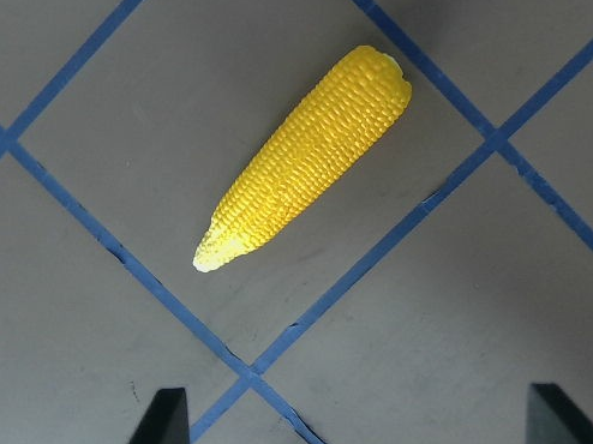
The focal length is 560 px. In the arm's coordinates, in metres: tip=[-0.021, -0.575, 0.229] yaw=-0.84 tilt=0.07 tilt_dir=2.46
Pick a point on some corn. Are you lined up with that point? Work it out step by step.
Corn: pixel (360, 97)
Spot straight below the gripper: (350, 243)
Offset right in the picture: about 0.006 m
Offset up in the picture: about 0.097 m
Picture right, in the arm's axes = (cos(yaw), sin(yaw)) = (cos(-0.84), sin(-0.84)) = (0.667, -0.745)
Picture up, in the arm's axes = (-sin(yaw), cos(yaw)) = (0.745, 0.667)
Move = offset right * picture right + offset up * picture up = 0.006 * (0.667, -0.745) + 0.097 * (0.745, 0.667) = (0.076, 0.060) m
New position = tip + move = (-0.021, -0.575) + (0.076, 0.060) = (0.055, -0.515) m
Distance to move = sqrt(0.076^2 + 0.060^2) = 0.097 m
Lined up (within 0.02 m)? 0.097 >= 0.02, so no
